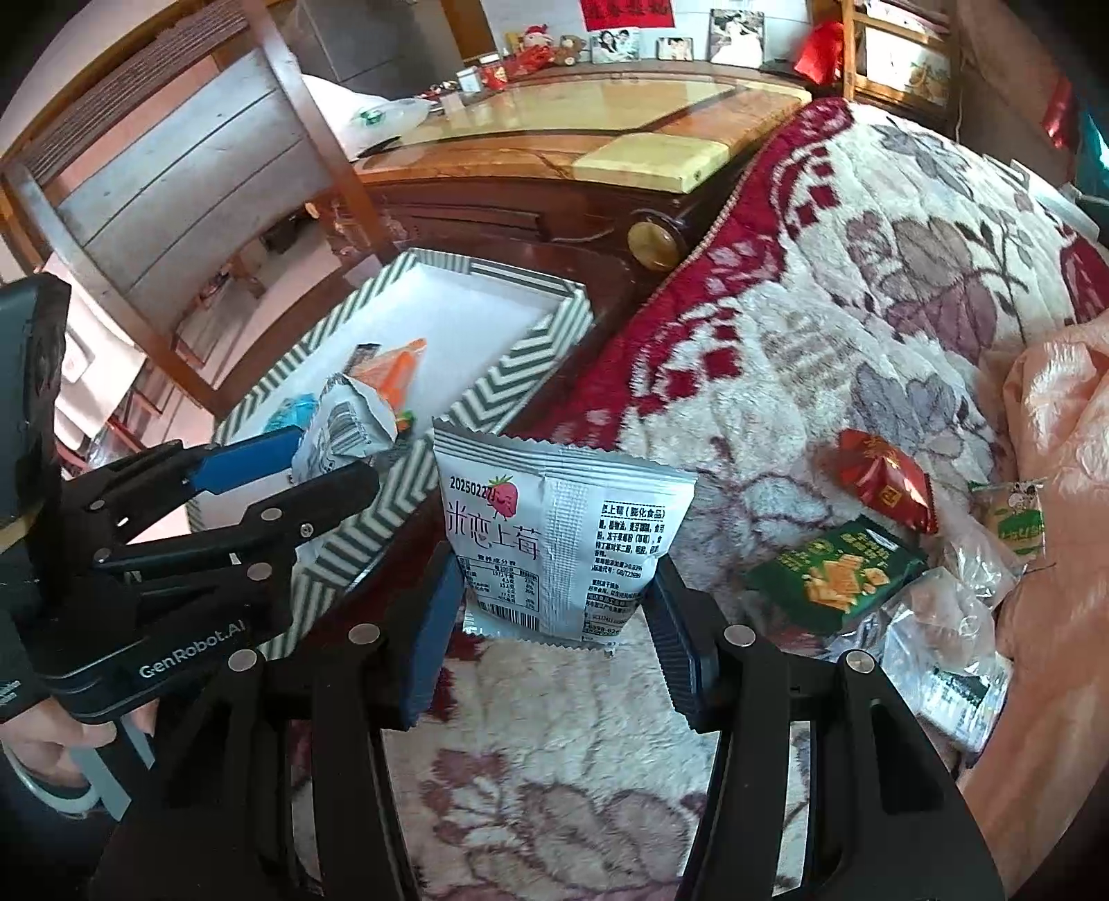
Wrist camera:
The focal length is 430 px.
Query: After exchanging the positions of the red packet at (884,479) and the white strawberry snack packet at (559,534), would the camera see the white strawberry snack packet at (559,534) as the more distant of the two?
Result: Yes.
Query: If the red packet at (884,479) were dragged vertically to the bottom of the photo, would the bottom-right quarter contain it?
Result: Yes.
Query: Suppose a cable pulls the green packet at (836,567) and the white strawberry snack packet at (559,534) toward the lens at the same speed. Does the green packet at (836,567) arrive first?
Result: No.
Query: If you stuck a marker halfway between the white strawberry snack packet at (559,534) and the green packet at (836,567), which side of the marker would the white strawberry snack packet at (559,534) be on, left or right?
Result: Left.
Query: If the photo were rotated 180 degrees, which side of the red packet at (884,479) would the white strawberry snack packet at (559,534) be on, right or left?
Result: Right.
